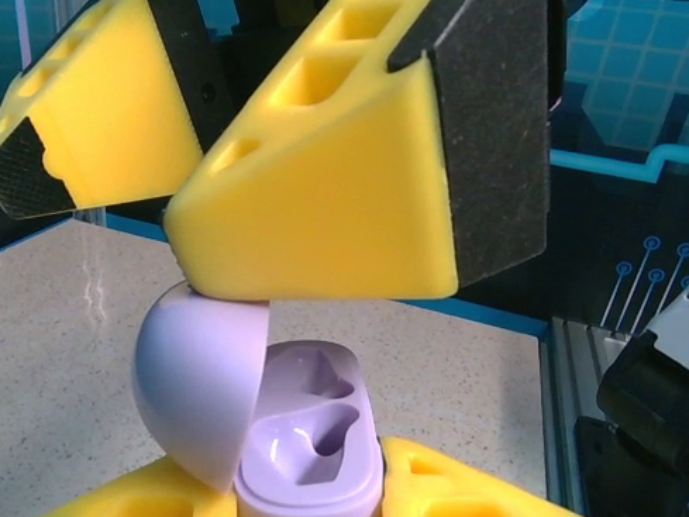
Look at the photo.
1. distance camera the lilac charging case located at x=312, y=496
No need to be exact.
0.07 m
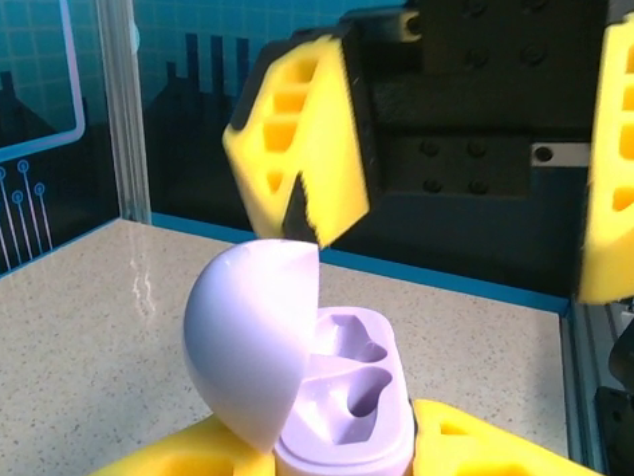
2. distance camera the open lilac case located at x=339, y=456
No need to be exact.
0.07 m
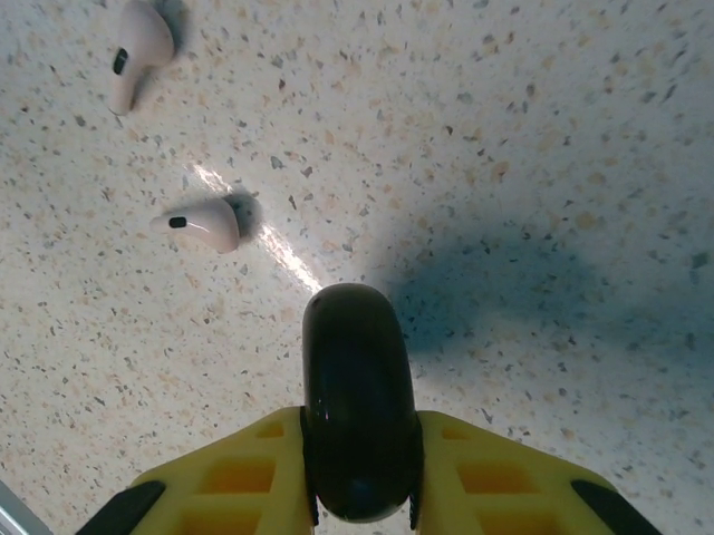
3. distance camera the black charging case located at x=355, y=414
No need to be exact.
0.07 m
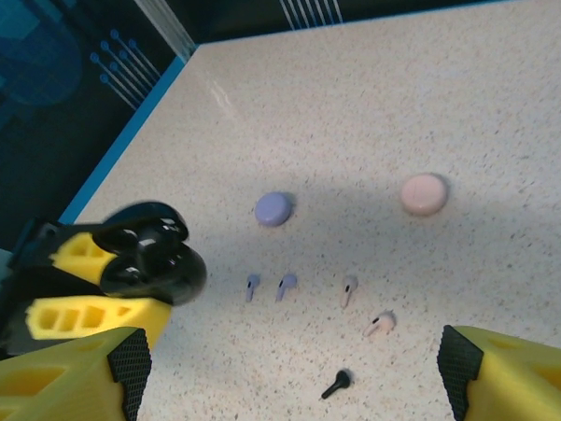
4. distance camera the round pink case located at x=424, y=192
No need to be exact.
0.39 m
